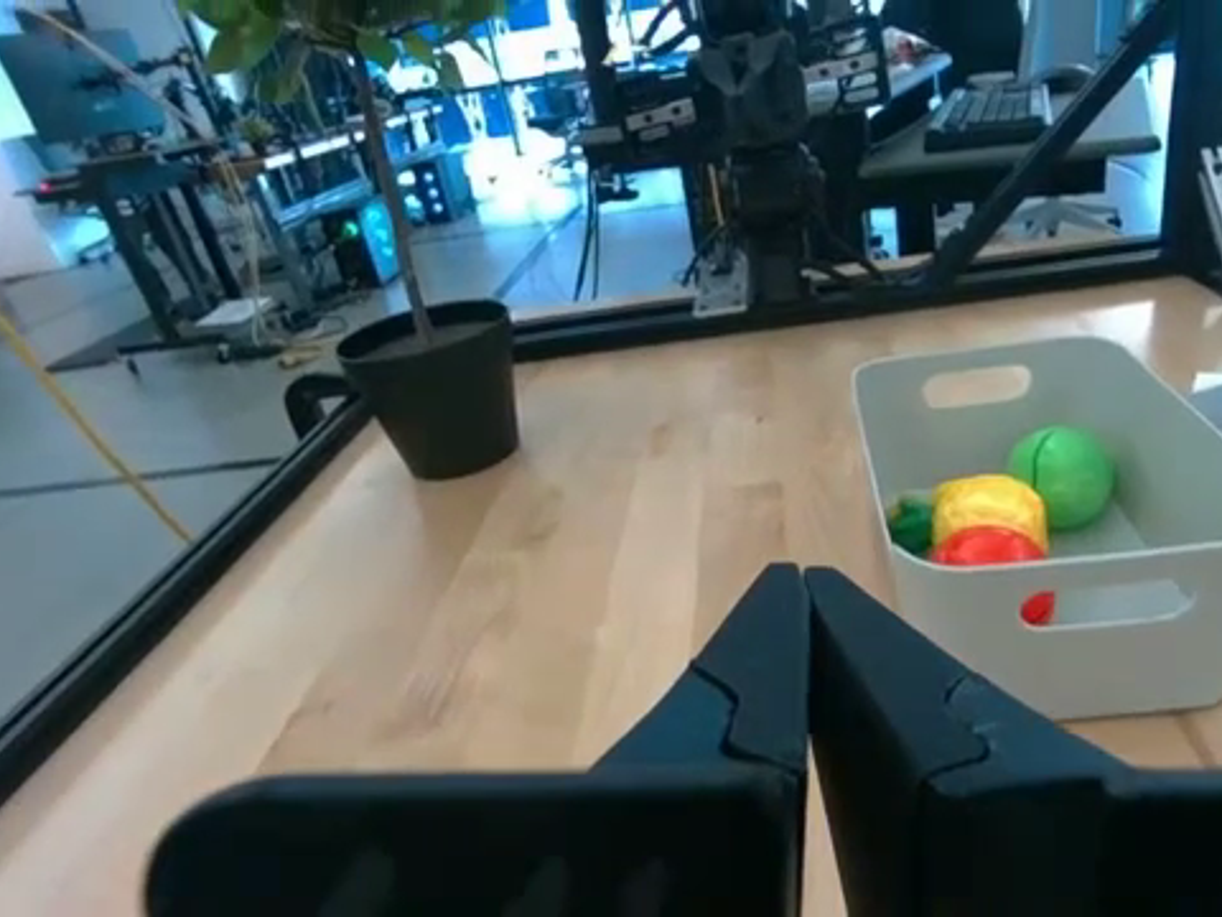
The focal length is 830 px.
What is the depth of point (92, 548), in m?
2.484
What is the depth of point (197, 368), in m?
4.040
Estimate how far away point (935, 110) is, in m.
1.193
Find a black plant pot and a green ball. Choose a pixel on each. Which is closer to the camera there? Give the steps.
Black plant pot: at (436, 385), depth ≈ 53.2 cm
Green ball: at (1060, 459), depth ≈ 39.6 cm
Comparison: 39.6 < 53.2
Answer: green ball
